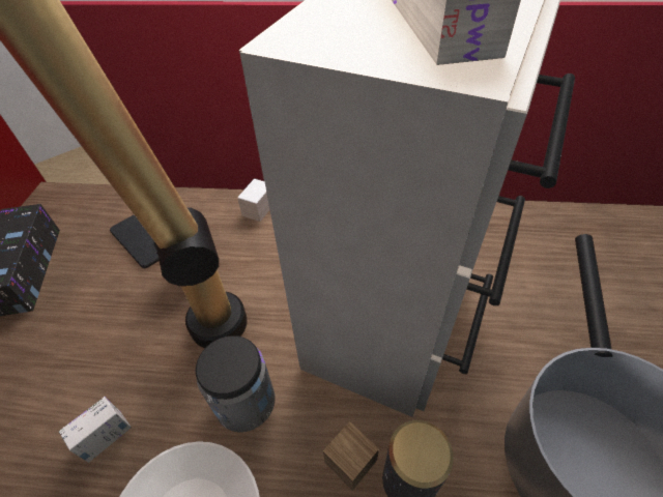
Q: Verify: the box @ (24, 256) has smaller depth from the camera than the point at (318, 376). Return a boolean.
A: False
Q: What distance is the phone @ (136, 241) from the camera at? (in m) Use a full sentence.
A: In camera coordinates, the phone @ (136, 241) has a depth of 0.807 metres.
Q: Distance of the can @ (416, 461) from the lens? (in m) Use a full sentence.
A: The can @ (416, 461) sits 0.433 metres from the camera.
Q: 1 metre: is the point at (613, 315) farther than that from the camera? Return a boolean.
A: False
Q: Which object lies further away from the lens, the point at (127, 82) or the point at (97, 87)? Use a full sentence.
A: From the camera's viewpoint, the farther of the point at (127, 82) and the point at (97, 87) is the point at (127, 82).
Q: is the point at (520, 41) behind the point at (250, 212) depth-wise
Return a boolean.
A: False
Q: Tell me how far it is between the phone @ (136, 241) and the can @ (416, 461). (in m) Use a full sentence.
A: The distance separating the phone @ (136, 241) and the can @ (416, 461) is roughly 0.632 metres.
